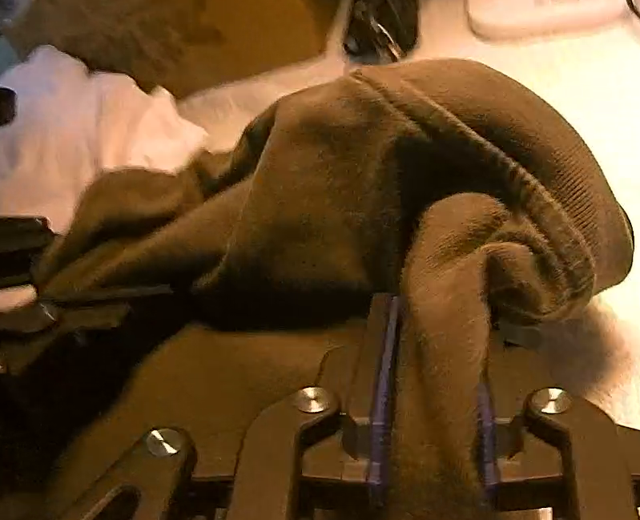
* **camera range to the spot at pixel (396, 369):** 9.6 cm
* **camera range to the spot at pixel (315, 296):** 13.5 cm
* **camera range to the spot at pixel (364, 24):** 26.8 cm
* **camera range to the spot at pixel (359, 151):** 10.9 cm
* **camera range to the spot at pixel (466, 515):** 9.1 cm
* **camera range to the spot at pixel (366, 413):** 8.1 cm
